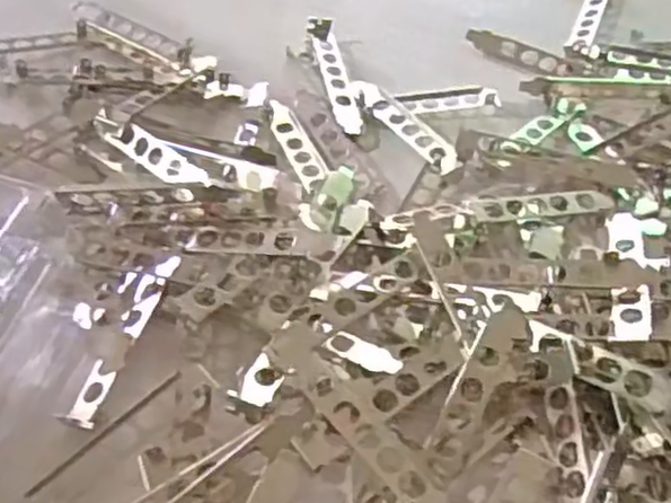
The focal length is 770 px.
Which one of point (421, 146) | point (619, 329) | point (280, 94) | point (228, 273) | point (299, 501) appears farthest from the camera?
point (280, 94)

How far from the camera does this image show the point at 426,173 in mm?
517

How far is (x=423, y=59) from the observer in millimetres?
611

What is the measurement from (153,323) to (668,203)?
0.329 metres

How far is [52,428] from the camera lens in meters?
0.391

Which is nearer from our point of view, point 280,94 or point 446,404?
point 446,404

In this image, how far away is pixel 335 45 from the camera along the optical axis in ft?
2.012

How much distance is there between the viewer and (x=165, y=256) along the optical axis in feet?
1.510

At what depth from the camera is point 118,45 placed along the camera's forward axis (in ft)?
2.017

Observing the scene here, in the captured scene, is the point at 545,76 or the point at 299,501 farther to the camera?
the point at 545,76

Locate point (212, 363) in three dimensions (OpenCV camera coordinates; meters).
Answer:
(-0.068, 0.062, 0.430)

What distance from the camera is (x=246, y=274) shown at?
0.444 meters

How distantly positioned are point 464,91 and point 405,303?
0.680 ft

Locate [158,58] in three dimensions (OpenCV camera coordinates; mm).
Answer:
(-136, -149, 597)

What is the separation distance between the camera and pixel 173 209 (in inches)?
18.81

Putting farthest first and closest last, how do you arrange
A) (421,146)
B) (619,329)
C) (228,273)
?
(421,146)
(228,273)
(619,329)

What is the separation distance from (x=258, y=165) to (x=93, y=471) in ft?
0.667

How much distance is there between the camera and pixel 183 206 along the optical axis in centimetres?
47.8

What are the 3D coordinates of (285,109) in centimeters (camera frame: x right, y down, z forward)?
(-3.7, -10.4, 57.1)

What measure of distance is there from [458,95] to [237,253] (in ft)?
0.753

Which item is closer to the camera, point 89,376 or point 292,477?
point 292,477

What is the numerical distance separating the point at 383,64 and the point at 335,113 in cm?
7.5

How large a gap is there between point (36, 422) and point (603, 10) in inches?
21.76
